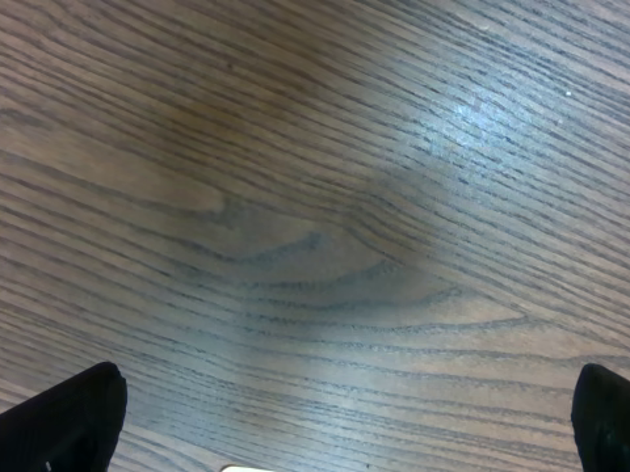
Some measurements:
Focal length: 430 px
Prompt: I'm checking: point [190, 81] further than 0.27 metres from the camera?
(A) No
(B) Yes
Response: (A) No

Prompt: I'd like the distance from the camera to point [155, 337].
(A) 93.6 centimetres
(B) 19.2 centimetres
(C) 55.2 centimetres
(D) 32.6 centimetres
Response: (B) 19.2 centimetres

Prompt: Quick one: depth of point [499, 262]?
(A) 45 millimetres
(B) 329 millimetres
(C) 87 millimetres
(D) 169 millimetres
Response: (D) 169 millimetres

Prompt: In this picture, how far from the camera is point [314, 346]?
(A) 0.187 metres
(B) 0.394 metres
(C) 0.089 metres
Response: (A) 0.187 metres

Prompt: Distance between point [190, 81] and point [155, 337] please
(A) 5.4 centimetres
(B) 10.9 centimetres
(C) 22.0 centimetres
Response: (B) 10.9 centimetres

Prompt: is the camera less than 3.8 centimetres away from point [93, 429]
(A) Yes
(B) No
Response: (B) No

